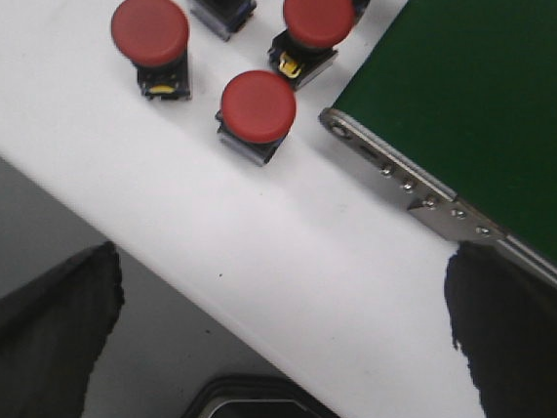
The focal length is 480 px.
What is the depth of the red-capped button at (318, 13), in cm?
25.4
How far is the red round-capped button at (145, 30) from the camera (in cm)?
23.1
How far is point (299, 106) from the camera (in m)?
0.32
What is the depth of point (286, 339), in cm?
29.1
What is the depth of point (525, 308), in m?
0.08
